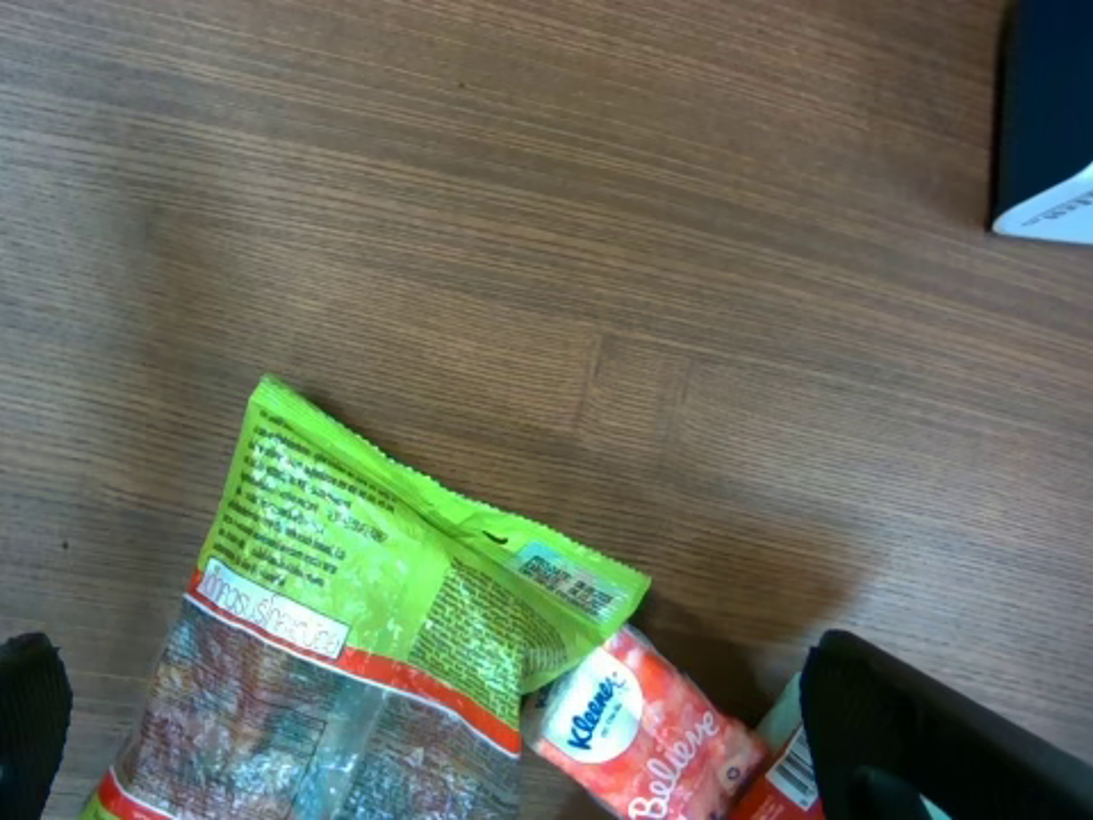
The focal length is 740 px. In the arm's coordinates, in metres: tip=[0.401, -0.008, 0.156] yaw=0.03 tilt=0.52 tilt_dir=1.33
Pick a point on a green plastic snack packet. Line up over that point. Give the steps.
Green plastic snack packet: at (395, 604)
Where the gripper would land: (370, 542)
Gap right in the picture ~ 0.007 m
Gap up in the picture ~ -0.019 m
Picture right, in the arm's axes = (cos(yaw), sin(yaw)) = (cos(0.03), sin(0.03)) = (1.000, 0.030)
Picture up, in the arm's axes = (-sin(yaw), cos(yaw)) = (-0.030, 1.000)
Move = gap right * picture right + gap up * picture up = 0.007 * (1.000, 0.030) + (-0.019) * (-0.030, 1.000) = (0.008, -0.019) m
Target = tip + move = (0.401, -0.008) + (0.008, -0.019) = (0.409, -0.027) m
Length of the move = sqrt(0.008**2 + (-0.019)**2) = 0.021 m
Lined up to begin with (within 0.02 m)? 0.021 >= 0.02, so no
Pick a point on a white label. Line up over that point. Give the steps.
White label: at (263, 607)
Where the gripper would land: (370, 542)
Gap right in the picture ~ -0.032 m
Gap up in the picture ~ -0.020 m
Picture right, in the arm's axes = (cos(yaw), sin(yaw)) = (cos(0.03), sin(0.03)) = (1.000, 0.030)
Picture up, in the arm's axes = (-sin(yaw), cos(yaw)) = (-0.030, 1.000)
Move = gap right * picture right + gap up * picture up = -0.032 * (1.000, 0.030) + (-0.020) * (-0.030, 1.000) = (-0.031, -0.021) m
Target = tip + move = (0.401, -0.008) + (-0.031, -0.021) = (0.370, -0.029) m
Length of the move = sqrt((-0.031)**2 + (-0.021)**2) = 0.037 m
Lined up to begin with (within 0.02 m)? 0.037 >= 0.02, so no
